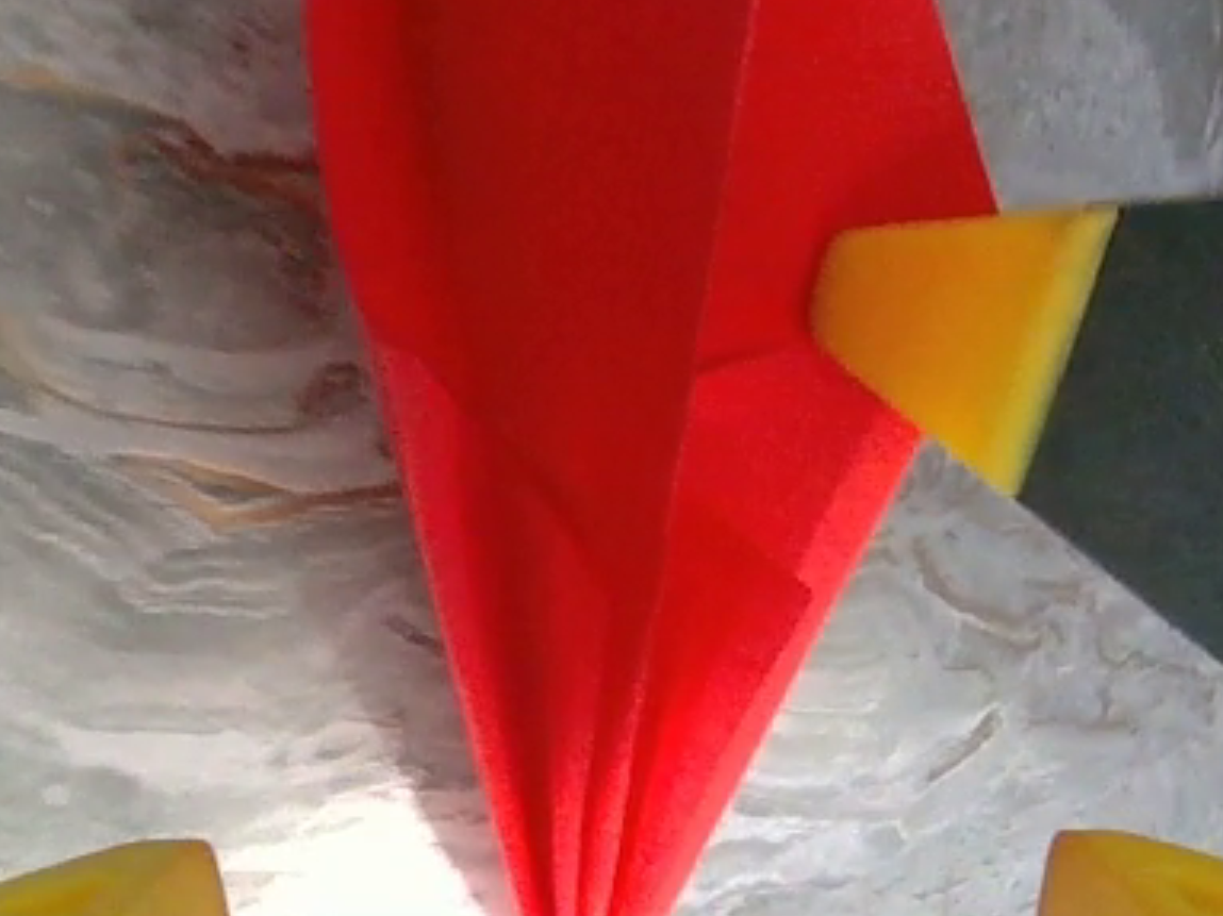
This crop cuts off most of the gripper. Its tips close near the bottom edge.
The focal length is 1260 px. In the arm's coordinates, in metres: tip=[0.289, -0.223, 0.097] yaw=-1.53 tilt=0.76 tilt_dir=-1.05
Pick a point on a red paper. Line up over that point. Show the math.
Red paper: pixel (633, 52)
Going straight down, the gripper lands at: (213, 665)
Offset right in the picture ≈ 0.040 m
Offset up in the picture ≈ 0.072 m
Picture right, in the arm's axes = (cos(yaw), sin(yaw)) = (cos(-1.53), sin(-1.53)) = (0.041, -0.999)
Picture up, in the arm's axes = (-sin(yaw), cos(yaw)) = (0.999, 0.041)
Move = offset right × picture right + offset up × picture up = 0.040 × (0.041, -0.999) + 0.072 × (0.999, 0.041) = (0.074, -0.037) m
New position = tip + move = (0.289, -0.223) + (0.074, -0.037) = (0.363, -0.260) m
Length of the move = √(0.074² + (-0.037)²) = 0.083 m
Lined up already (within 0.02 m)? 0.083 ≥ 0.02, so no
